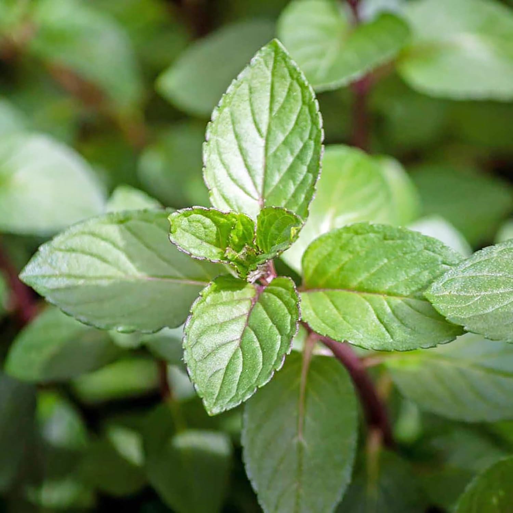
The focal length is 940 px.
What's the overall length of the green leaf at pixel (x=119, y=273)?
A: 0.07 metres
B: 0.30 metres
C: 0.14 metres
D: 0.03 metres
D
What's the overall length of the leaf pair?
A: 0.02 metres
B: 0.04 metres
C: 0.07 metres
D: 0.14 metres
A
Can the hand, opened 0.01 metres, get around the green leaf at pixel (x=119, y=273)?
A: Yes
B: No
B
